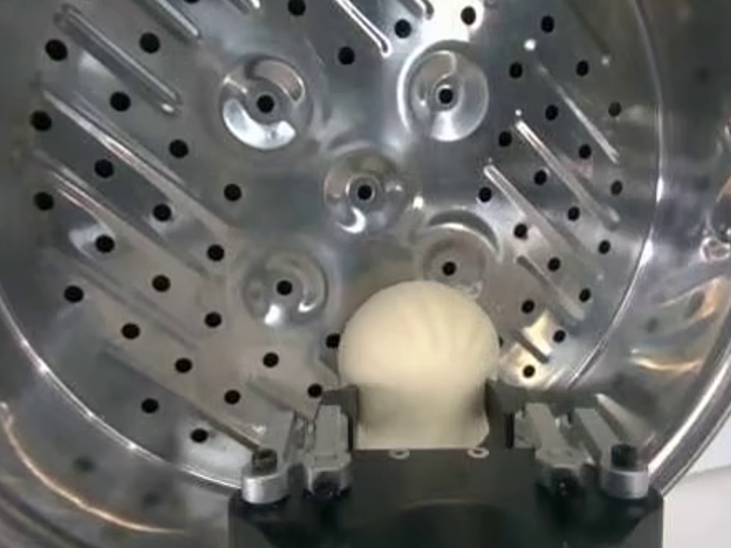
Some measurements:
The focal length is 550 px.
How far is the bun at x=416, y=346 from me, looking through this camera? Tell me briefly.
0.222 metres.
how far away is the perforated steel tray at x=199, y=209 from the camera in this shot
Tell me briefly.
0.212 metres from the camera.
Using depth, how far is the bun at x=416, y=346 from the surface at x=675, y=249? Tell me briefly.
Just about 0.127 metres.
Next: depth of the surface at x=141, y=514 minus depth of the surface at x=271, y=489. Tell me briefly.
Approximately 0.060 metres.
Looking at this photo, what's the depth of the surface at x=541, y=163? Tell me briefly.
About 0.235 metres.
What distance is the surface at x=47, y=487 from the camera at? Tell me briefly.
0.183 metres, roughly.
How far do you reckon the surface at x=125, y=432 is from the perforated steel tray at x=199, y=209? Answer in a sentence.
My estimate is 0.097 metres.
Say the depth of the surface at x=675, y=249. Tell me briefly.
Depth: 0.238 metres.
